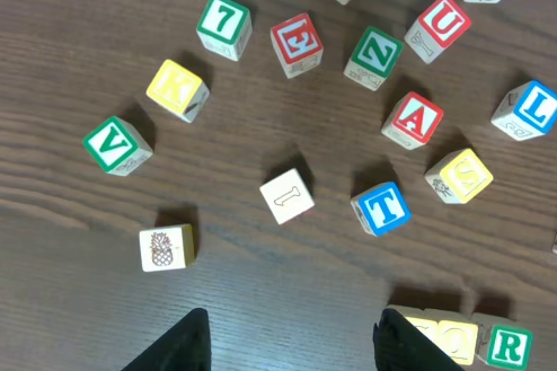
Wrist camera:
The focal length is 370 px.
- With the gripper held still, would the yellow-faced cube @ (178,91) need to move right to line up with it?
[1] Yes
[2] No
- [1] Yes
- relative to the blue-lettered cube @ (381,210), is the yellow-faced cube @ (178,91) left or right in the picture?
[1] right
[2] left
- [2] left
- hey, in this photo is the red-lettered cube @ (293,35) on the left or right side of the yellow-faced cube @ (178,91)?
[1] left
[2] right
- [2] right
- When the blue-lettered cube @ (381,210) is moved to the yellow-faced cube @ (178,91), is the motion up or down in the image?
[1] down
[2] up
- [2] up
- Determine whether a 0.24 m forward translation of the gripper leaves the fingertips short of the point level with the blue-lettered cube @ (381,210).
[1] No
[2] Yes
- [1] No
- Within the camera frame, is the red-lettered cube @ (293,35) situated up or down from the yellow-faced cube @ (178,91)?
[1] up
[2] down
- [1] up
